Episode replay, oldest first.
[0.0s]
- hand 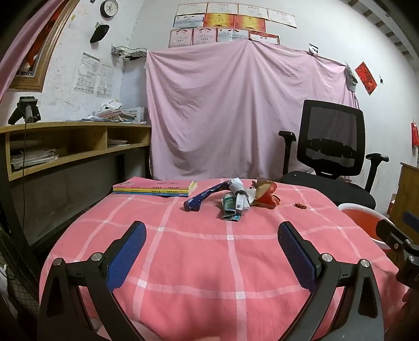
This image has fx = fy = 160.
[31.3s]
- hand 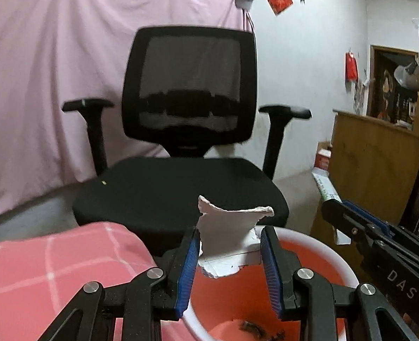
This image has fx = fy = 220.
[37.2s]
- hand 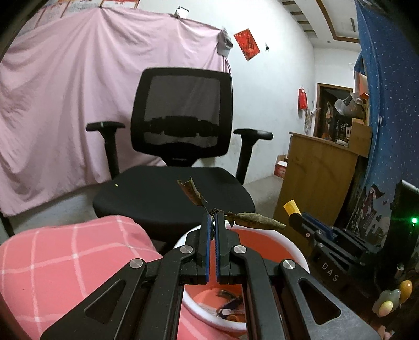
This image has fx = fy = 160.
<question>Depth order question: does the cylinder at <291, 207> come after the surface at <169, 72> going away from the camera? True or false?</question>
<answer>False</answer>
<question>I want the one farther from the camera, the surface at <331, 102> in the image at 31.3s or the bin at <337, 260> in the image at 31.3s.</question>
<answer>The surface at <331, 102> in the image at 31.3s</answer>
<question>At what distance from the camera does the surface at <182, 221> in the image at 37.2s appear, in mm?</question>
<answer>Approx. 382 mm</answer>
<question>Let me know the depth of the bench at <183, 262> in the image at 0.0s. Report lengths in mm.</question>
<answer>Approx. 173 mm</answer>
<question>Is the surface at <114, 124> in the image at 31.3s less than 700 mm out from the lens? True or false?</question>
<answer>False</answer>
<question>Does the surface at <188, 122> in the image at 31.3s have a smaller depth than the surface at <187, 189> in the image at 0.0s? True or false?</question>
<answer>False</answer>
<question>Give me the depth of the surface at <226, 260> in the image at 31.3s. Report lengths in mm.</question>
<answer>Approx. 116 mm</answer>
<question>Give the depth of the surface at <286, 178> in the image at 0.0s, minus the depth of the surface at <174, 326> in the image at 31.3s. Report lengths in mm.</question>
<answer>489 mm</answer>
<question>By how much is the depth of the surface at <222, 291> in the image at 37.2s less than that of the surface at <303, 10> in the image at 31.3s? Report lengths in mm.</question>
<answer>966 mm</answer>
